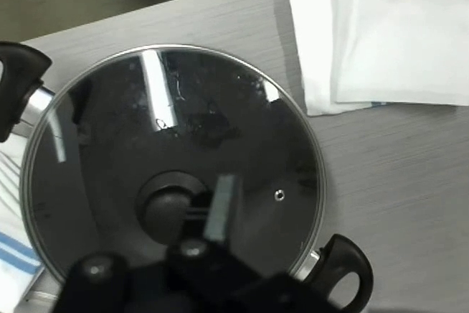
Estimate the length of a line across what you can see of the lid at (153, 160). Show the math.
Real size ≈ 23.6 cm
Endpoints: (24, 164), (320, 157)
Size in pixels = √((320 - 24)² + (164 - 157)²) = 296 px
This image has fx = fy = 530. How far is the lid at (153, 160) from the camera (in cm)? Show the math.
Distance from the camera = focal length · real size / size in pixels = 530 · 23.6 / 296 = 42.3 cm
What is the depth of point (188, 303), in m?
0.111
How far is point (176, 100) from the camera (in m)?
0.410
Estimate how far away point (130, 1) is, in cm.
133.1
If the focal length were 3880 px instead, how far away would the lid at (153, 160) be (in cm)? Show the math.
Distance from the camera = focal length · real size / size in pixels = 3880 · 23.6 / 296 = 309.4 cm
